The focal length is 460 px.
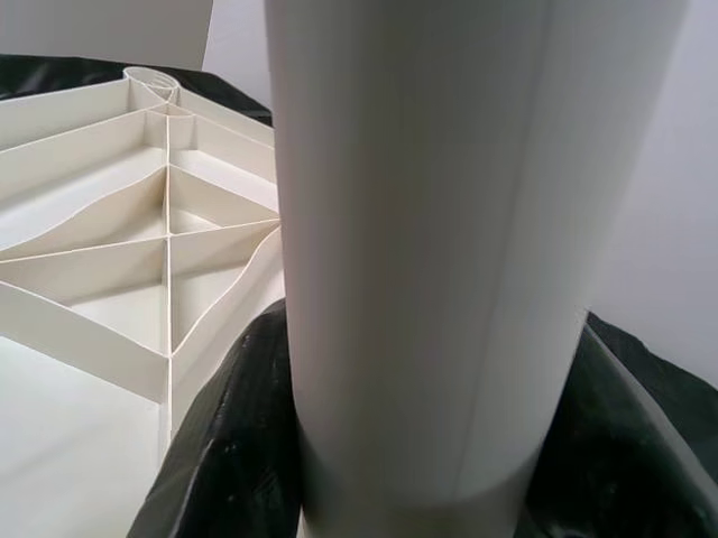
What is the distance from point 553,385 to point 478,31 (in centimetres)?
4.1

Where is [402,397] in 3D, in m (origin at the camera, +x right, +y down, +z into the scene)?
(0.005, 0.015, 0.052)

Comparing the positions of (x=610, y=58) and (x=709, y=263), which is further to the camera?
(x=709, y=263)

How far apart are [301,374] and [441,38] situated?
0.137ft

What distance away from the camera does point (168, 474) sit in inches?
2.16

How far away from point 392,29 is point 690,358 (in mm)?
514

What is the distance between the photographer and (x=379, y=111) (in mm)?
48

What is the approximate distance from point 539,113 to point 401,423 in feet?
0.121

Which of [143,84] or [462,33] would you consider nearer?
[462,33]

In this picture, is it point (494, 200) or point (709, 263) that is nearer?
point (494, 200)

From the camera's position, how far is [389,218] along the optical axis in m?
0.052

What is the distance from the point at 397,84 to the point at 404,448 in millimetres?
41

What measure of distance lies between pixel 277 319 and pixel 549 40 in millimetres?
52

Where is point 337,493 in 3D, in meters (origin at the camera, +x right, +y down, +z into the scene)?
(-0.003, 0.031, 0.061)

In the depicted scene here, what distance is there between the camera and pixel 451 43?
4.4 cm

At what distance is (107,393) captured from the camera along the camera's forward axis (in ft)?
0.710

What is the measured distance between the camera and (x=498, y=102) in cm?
4.5

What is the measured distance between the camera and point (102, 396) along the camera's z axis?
8.45 inches

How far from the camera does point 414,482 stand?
0.056 m

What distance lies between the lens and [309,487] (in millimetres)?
64

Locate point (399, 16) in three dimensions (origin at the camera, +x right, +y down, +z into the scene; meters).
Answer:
(0.004, -0.024, 0.044)
